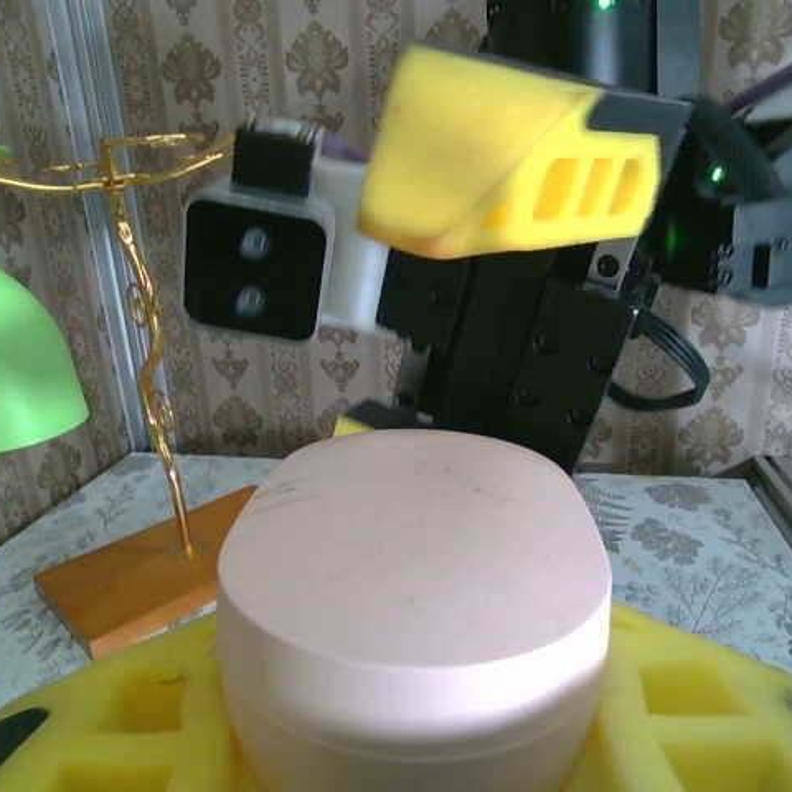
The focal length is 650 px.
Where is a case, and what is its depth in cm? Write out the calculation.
Position in the image: (416, 578)
Endpoints: (216, 611), (609, 611)
Span in the image = 609 - 216 = 393 px
True span ≈ 3.5 cm
Distance from the camera = focal length × true span / span in the image = 650 × 3.5 / 393 = 5.8 cm
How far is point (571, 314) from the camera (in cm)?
16.0
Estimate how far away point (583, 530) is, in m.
0.07
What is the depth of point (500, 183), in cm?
8.9
